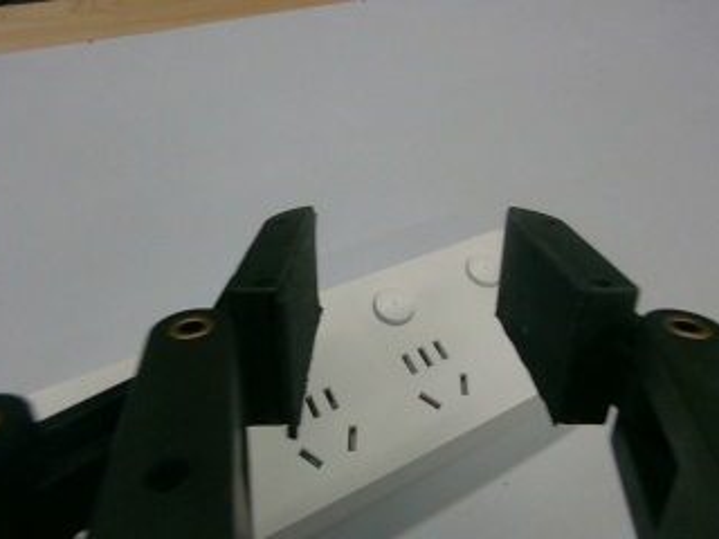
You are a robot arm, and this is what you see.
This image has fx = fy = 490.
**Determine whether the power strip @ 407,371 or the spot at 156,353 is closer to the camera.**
The spot at 156,353

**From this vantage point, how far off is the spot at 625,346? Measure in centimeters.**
About 7.8 centimeters

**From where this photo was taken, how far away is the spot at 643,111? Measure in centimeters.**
About 34.2 centimeters

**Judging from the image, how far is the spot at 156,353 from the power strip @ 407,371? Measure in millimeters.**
About 107 millimeters

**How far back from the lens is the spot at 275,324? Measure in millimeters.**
About 81 millimeters

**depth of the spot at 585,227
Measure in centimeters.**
About 26.2 centimeters

